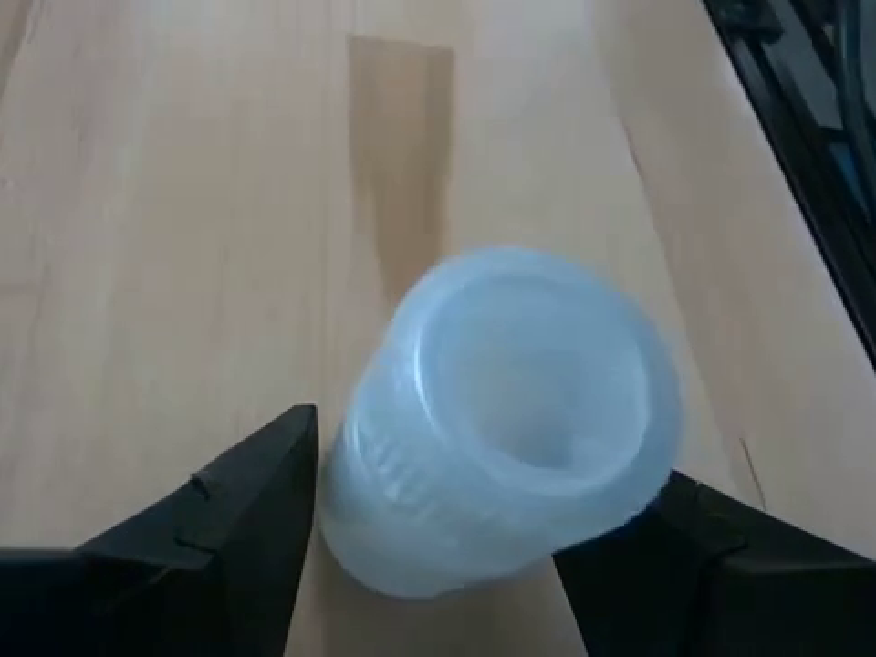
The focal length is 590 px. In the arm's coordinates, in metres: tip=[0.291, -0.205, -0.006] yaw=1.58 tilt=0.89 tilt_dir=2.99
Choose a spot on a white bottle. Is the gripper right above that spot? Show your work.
White bottle: at (504, 453)
Going straight down, the gripper lands at: (434, 436)
Gap right in the picture ~ -0.005 m (measured parallel to the ground, though from here the point appears right of the landing spot)
Gap up in the picture ~ -0.018 m
Picture right, in the arm's axes = (cos(yaw), sin(yaw)) = (cos(1.58), sin(1.58)) = (-0.009, 1.000)
Picture up, in the arm's axes = (-sin(yaw), cos(yaw)) = (-1.000, -0.009)
Move = gap right * picture right + gap up * picture up = -0.005 * (-0.009, 1.000) + (-0.018) * (-1.000, -0.009) = (0.018, -0.005) m
Goal = tip + move = (0.291, -0.205) + (0.018, -0.005) = (0.309, -0.210) m
Distance to move = sqrt(0.018**2 + (-0.005)**2) = 0.019 m
Lined up (within 0.02 m)? 0.019 < 0.02, so yes
